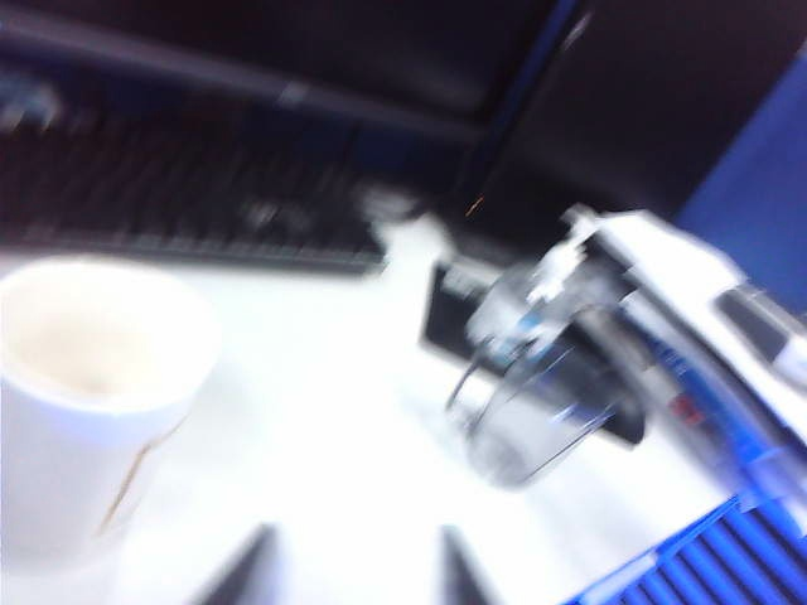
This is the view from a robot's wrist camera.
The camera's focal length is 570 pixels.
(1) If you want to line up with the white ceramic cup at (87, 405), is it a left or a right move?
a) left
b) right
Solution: a)
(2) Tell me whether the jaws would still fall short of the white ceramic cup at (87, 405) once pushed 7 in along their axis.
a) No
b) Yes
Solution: a)
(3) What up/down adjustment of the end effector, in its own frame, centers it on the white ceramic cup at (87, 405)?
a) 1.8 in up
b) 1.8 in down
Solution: b)
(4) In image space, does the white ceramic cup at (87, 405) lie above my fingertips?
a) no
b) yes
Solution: b)
